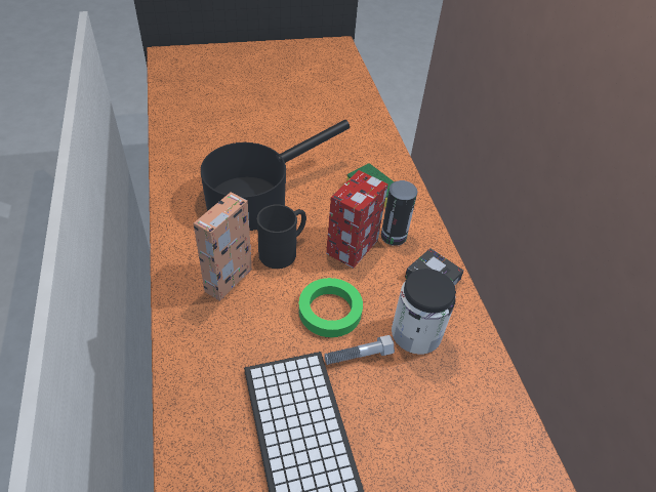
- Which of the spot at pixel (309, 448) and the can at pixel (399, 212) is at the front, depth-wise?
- the spot at pixel (309, 448)
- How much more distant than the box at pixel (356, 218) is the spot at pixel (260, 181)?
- 24.2 cm
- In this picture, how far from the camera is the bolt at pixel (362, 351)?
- 94.6 cm
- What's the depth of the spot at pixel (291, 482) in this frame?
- 80.2 cm
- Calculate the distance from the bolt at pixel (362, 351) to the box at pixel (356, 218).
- 23.0 cm
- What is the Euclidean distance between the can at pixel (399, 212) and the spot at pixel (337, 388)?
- 35.1 cm
